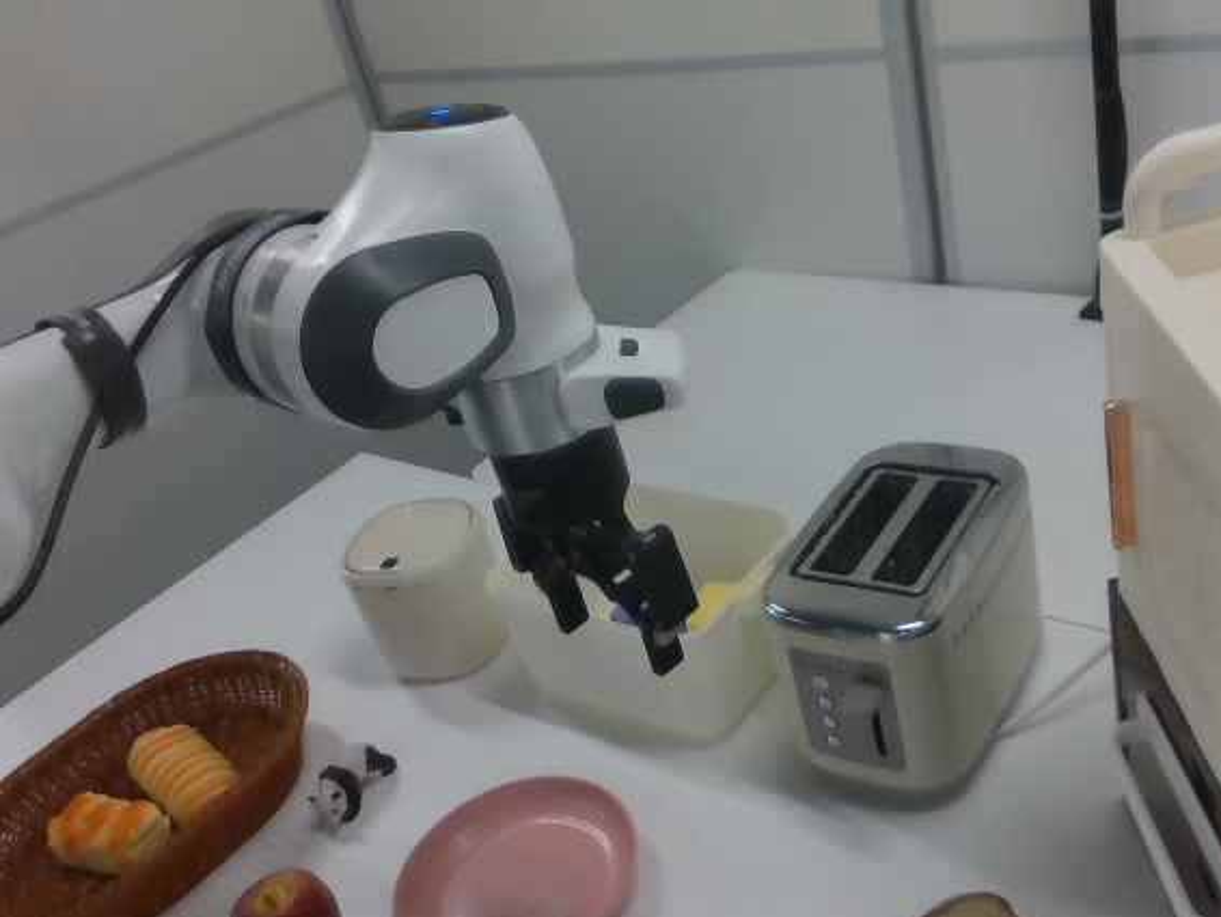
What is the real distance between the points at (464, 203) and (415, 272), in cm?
5.0
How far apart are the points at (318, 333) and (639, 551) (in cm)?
22.5
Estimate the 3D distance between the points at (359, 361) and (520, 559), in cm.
26.5
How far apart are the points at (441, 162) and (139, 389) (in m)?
0.189
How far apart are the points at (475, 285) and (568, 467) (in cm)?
13.4
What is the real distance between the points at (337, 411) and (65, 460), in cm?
13.3
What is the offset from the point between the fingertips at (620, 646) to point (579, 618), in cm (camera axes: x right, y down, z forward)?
-2.9, -1.6, 2.8
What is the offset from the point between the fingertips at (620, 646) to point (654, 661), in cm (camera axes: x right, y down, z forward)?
2.3, 0.5, -4.5
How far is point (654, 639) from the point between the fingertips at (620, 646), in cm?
5.7
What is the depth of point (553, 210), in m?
0.678
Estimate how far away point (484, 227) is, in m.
0.647
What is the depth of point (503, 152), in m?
0.647
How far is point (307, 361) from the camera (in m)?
0.605
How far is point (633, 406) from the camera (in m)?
0.715
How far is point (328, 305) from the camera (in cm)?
60.0
